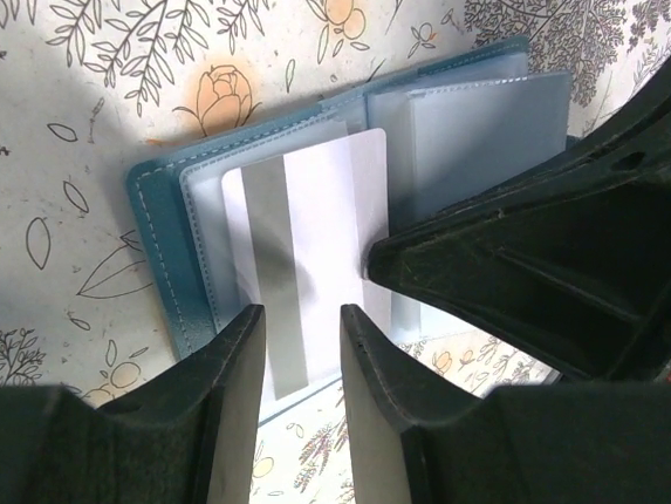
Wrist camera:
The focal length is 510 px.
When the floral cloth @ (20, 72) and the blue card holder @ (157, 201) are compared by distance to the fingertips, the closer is the blue card holder.
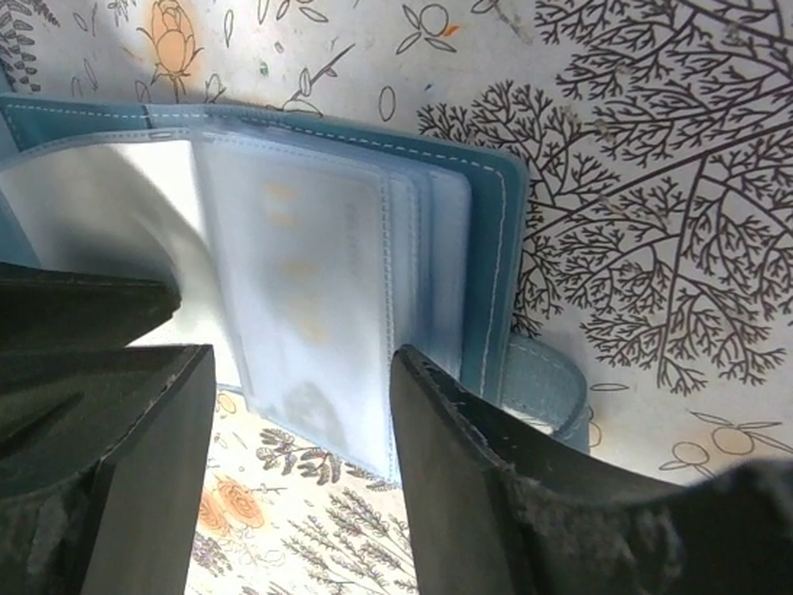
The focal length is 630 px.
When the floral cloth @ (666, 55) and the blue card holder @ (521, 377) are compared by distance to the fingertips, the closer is the blue card holder.
